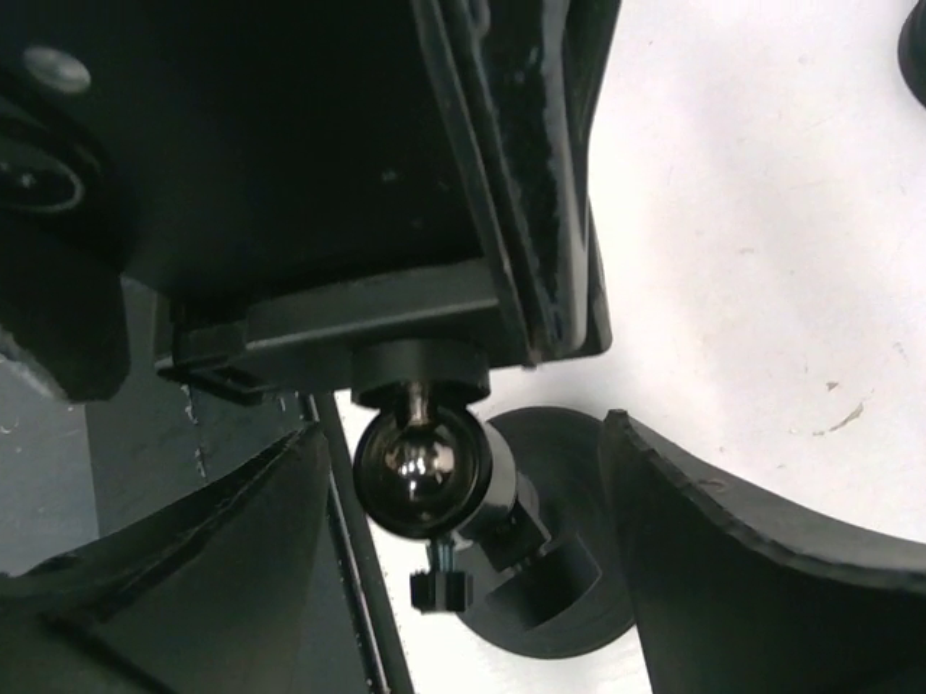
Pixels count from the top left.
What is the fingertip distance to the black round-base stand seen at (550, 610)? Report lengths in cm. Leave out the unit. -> 4.8
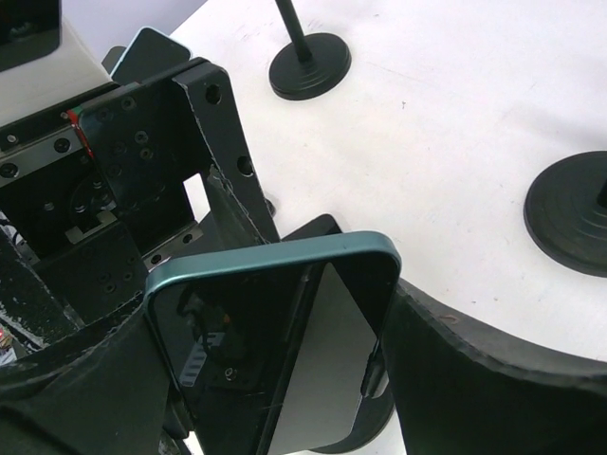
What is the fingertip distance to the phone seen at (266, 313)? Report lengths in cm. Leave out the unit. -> 3.7
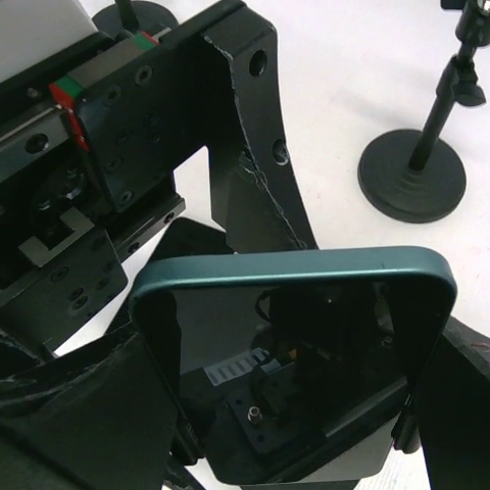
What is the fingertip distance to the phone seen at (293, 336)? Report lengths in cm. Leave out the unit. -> 4.2
